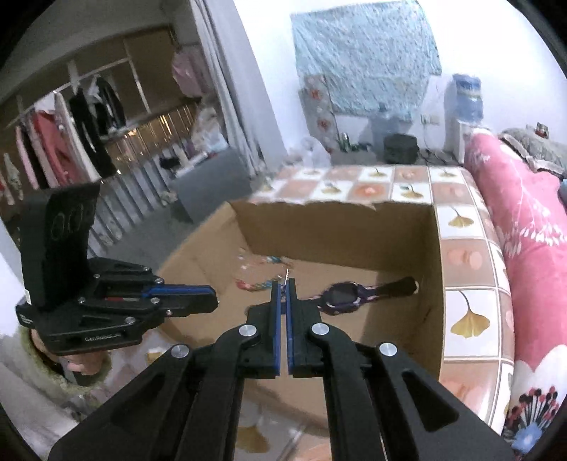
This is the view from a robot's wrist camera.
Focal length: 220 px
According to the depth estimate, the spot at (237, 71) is 1.36 m from the camera.
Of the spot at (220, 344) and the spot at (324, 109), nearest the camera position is the spot at (220, 344).
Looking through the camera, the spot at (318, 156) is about 1.75 m away.
